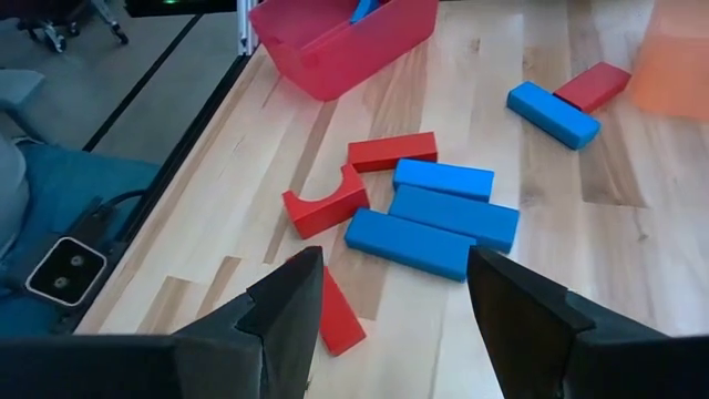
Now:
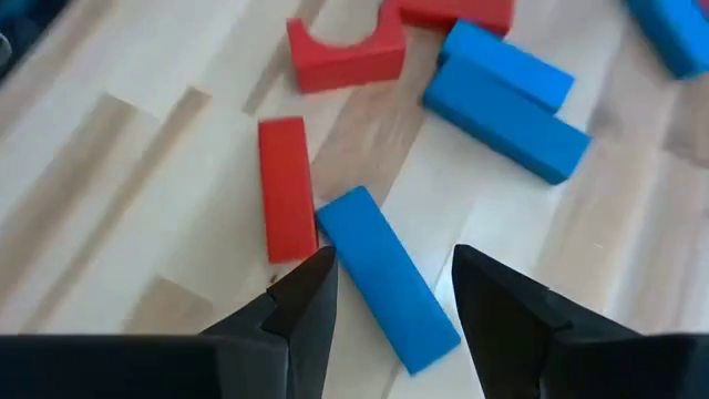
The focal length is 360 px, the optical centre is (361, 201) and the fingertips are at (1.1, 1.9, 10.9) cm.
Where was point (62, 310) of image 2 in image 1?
out of view
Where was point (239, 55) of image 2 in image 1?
[256, 226]
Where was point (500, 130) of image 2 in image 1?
[449, 223]
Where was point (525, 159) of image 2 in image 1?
[476, 239]
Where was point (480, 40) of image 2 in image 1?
[418, 167]
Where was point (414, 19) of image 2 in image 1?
[370, 167]
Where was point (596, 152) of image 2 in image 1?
[533, 217]
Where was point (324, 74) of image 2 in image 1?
[314, 221]
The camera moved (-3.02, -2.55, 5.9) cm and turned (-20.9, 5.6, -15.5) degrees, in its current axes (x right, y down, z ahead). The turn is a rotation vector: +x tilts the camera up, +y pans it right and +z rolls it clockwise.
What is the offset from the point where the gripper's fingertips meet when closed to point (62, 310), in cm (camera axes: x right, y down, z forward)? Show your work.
Match in image 1: out of view, so can't triangulate
Depth ≈ 17.8 cm
Right of the camera ≈ -15.0 cm
Down from the camera ≈ 5.5 cm
From the fingertips = (right, down, depth) - fingertips = (-15.0, 5.5, 17.8) - (1.1, 1.9, 10.9) = (-16.1, 3.6, 6.9) cm
Is that point where the fingertips would close? no
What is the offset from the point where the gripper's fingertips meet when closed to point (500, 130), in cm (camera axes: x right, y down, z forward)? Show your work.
Match in image 1: (449, 223)
Lens distortion: small
Corrected for the turn = (449, 223) rotated by (20.9, -5.6, 15.5) degrees = (424, 110)
Parallax in x = 424 - 500 = -76 px
Pixels from centre = 424 - 361 = 63 px
Depth = (focal length × move right - pixels from centre × move ahead) / parallax = (360 × (-3.02) - 63 × 5.9) / (-76) = (-1087.2 - 371.7) / (-76) = -1458.9 / (-76) = 19.2 cm
Right of the camera = (x - centre x) × depth / focal length = (500 - 361) × 19.2 / 360 = 7.4 cm
Down from the camera = (y - centre y) × depth / focal length = (130 - 201) × 19.2 / 360 = -3.8 cm
From the fingertips = (right, down, depth) - fingertips = (7.4, -3.8, 19.2) - (1.1, 1.9, 10.9) = (6.3, -5.7, 8.3) cm
Is that point where the fingertips would close? no
